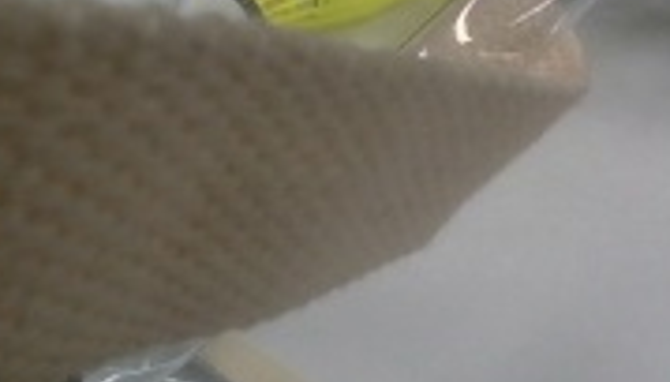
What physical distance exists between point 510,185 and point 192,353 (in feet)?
0.41

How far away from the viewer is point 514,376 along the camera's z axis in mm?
193

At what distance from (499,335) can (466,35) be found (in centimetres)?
11.2

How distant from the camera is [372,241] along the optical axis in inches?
2.92

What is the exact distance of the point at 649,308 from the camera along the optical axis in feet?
0.72

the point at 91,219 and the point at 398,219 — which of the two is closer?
the point at 91,219

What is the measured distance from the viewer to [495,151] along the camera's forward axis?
8.0cm

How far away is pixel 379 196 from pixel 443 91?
1.0 cm

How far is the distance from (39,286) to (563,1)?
8.4 centimetres

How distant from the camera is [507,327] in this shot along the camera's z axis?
20.7 cm

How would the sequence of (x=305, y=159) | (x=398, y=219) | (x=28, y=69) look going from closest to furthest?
(x=28, y=69)
(x=305, y=159)
(x=398, y=219)

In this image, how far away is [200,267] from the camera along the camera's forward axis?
0.178 ft

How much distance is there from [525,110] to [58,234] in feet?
0.17

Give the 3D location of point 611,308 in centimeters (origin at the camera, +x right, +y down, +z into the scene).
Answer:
(7.6, 3.2, 21.7)

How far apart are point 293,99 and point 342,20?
0.27 meters

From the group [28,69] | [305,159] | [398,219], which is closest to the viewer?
[28,69]

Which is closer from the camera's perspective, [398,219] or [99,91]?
[99,91]

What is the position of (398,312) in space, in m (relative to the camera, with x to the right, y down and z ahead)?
(0.017, 0.032, 0.208)

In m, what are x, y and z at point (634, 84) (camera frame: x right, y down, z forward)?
(0.121, -0.043, 0.326)

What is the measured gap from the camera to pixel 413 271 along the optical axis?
8.70 inches

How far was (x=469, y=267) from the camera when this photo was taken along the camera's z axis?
225 mm

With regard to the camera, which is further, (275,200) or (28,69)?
(275,200)

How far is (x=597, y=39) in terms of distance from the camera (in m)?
0.35
